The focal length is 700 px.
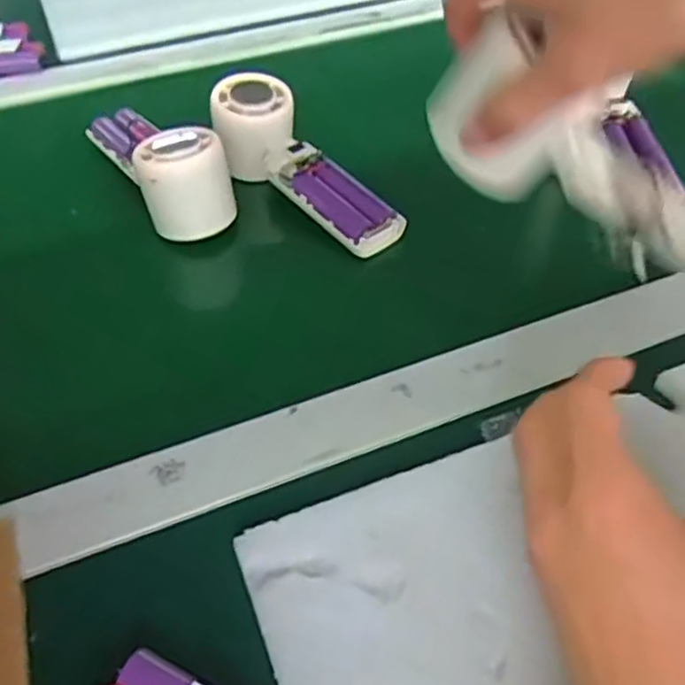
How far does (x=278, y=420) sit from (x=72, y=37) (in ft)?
1.582

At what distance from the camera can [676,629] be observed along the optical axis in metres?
0.205

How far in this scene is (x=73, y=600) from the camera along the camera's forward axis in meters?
0.296

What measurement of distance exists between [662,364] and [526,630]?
0.166 meters

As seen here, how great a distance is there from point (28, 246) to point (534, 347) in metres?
0.340

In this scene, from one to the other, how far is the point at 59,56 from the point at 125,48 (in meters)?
0.057

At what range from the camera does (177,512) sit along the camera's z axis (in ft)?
1.049

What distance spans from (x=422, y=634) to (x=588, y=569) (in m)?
0.080

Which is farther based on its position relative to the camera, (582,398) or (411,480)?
(411,480)

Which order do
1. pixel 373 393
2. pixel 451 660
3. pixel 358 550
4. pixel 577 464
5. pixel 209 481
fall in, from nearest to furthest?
pixel 577 464 < pixel 451 660 < pixel 358 550 < pixel 209 481 < pixel 373 393

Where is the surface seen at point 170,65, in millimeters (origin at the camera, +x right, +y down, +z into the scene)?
(-155, -250, 629)

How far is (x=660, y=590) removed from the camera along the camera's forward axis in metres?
0.211

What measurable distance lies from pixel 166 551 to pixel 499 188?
215 millimetres

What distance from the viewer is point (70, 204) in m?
0.490

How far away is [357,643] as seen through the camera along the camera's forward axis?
26.7 cm

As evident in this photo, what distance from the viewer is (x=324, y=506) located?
30.5 cm

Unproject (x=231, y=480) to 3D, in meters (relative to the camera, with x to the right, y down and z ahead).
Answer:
(-0.052, 0.065, 0.330)

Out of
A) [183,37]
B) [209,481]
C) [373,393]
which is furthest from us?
[183,37]

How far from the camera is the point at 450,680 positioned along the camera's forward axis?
0.261 meters

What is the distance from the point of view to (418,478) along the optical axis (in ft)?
1.038

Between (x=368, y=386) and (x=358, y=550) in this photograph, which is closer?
(x=358, y=550)

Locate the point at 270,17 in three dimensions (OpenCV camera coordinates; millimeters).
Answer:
(-71, -319, 687)

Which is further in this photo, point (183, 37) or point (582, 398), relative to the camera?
point (183, 37)
